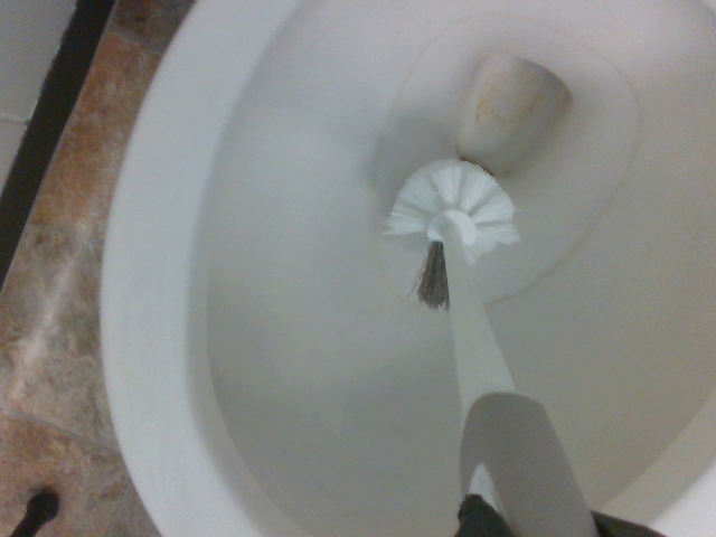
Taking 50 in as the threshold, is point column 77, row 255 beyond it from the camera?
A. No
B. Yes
A
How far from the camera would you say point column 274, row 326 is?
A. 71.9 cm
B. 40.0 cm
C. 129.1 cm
B
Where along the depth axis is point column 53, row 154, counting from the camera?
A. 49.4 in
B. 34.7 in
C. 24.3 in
C
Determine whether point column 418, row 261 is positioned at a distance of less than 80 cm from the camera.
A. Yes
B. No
A
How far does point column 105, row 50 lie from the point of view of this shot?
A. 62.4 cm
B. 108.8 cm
A
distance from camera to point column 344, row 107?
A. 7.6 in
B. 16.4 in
B
